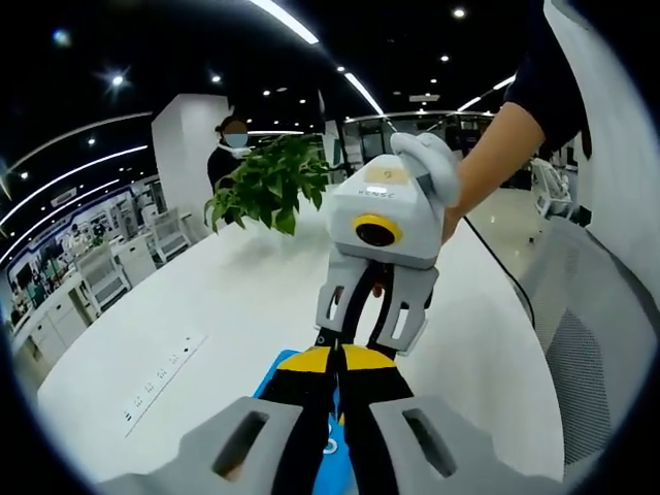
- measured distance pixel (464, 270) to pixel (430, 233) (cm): 36
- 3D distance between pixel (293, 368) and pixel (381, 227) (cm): 8
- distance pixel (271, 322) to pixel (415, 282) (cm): 30
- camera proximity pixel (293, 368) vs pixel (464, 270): pixel (293, 368)
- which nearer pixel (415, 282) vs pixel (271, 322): pixel (415, 282)
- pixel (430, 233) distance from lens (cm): 12
